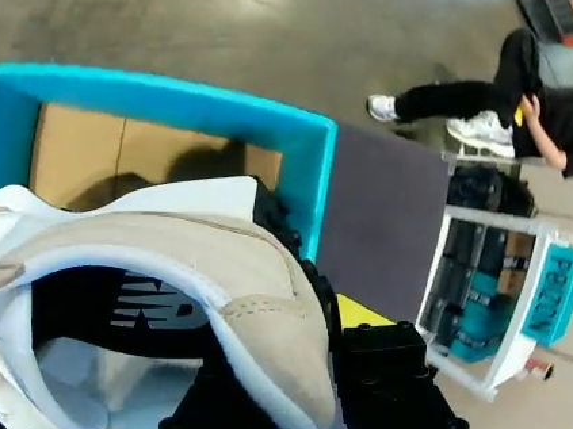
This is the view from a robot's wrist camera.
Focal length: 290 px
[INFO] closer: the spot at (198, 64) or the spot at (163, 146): The spot at (163, 146)
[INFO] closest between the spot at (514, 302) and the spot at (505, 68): The spot at (505, 68)
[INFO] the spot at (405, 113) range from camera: 114 cm
